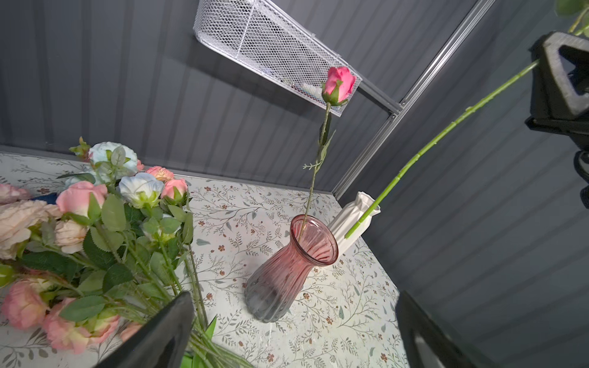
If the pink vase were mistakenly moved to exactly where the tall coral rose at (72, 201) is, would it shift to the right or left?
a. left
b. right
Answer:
a.
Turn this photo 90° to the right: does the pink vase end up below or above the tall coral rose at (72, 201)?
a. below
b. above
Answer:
a.
